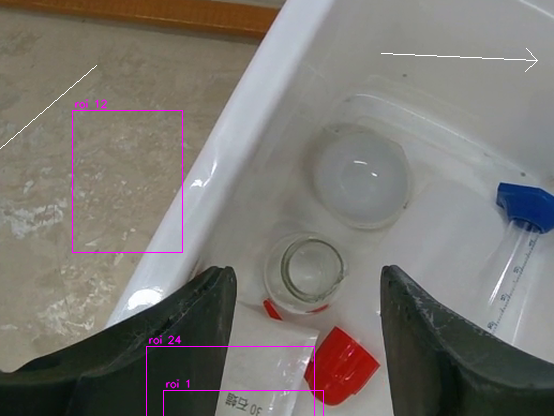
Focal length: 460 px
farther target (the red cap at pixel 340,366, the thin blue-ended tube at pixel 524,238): the thin blue-ended tube
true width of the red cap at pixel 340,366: 0.041 m
